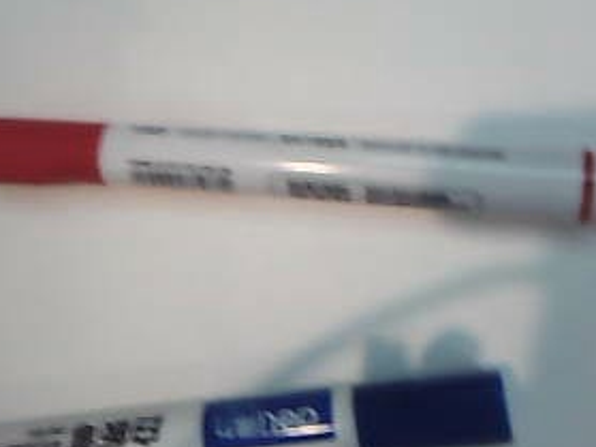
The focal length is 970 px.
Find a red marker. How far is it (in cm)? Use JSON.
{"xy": [586, 185], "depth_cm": 19.8}
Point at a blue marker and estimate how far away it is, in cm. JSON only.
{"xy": [426, 413], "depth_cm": 20.2}
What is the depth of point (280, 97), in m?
0.23
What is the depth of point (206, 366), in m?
0.23
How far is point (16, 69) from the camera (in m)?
0.24
